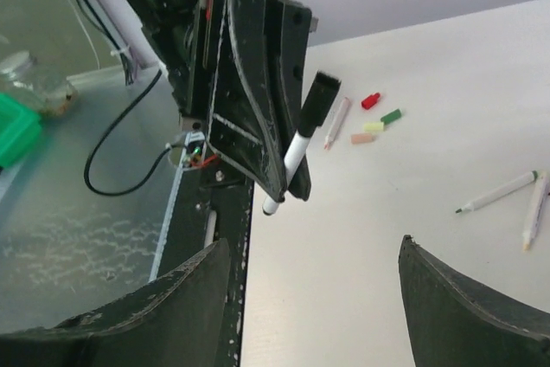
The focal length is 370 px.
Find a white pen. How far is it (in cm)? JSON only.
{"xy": [527, 177], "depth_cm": 45.1}
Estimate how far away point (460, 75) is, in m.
0.595
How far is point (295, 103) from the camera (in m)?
0.231
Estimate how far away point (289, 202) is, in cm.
51.0
